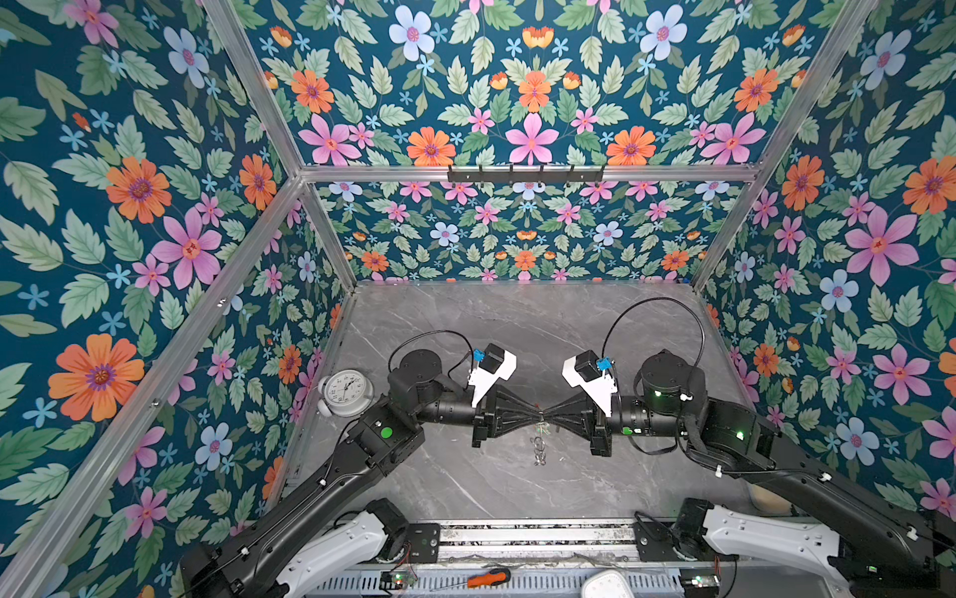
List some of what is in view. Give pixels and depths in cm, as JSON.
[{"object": "aluminium front rail", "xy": [588, 541], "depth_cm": 76.8}, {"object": "white alarm clock", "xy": [344, 392], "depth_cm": 92.8}]
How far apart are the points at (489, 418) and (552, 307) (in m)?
0.70
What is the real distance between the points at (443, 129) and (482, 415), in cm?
69.5
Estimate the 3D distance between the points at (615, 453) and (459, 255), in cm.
73.8
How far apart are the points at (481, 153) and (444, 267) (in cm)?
41.0
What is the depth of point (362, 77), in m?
0.79
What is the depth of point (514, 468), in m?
0.86
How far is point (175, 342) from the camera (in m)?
0.60
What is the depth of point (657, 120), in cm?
86.3
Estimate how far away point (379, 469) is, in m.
0.49
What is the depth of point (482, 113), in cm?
84.8
